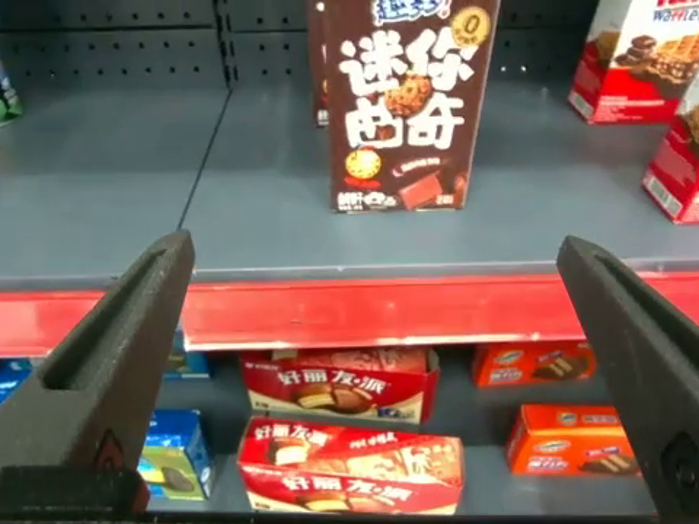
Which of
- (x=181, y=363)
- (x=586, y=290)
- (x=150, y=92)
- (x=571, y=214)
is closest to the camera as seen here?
(x=586, y=290)

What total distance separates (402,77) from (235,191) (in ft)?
0.491

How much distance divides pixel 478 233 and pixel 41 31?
17.81 inches

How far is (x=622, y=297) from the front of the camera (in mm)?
98

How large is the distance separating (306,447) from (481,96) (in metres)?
0.403

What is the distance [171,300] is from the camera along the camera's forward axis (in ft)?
0.351

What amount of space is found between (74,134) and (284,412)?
435 millimetres

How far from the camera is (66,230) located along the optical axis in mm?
316

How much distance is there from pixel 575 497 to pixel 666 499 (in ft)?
1.980

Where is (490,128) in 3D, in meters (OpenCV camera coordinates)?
(0.124, -0.118, 0.419)

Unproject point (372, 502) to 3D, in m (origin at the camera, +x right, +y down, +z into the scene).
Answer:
(0.024, 0.261, 0.517)

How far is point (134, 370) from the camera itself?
0.087 m

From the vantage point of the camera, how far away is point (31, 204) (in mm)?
338

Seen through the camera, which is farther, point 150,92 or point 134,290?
point 150,92

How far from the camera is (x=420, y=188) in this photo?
0.314m

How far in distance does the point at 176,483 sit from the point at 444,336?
1.401 ft

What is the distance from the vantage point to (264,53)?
47.1 centimetres

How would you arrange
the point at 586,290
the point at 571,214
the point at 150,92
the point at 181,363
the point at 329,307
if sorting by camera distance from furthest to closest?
the point at 181,363 > the point at 150,92 > the point at 571,214 > the point at 329,307 > the point at 586,290

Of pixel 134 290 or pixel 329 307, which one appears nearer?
pixel 134 290

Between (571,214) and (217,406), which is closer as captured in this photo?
(571,214)

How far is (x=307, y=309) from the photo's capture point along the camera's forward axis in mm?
282

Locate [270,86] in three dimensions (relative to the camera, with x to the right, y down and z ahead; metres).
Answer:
(-0.082, -0.181, 0.489)

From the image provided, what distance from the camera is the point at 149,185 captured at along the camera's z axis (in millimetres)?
357
